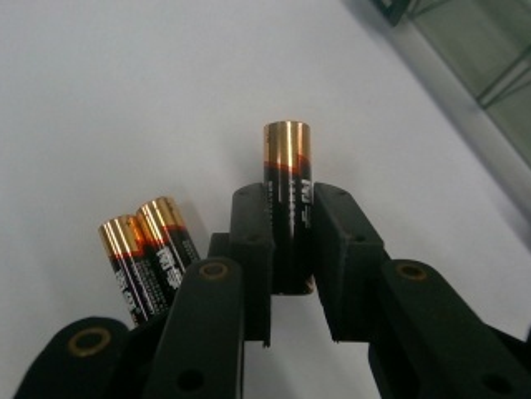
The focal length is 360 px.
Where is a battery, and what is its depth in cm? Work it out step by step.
Position in the image: (287, 155)
Edges: (285, 121), (293, 292)
Size in the image = sqrt((293 - 285)^2 + (292 - 121)^2) = 171 px
Actual size: about 4.6 cm
Distance from the camera = focal length * actual size / size in the image = 360 * 4.6 / 171 = 9.7 cm
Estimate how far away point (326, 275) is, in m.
0.084
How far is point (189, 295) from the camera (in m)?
0.064
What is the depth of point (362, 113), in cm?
14.3
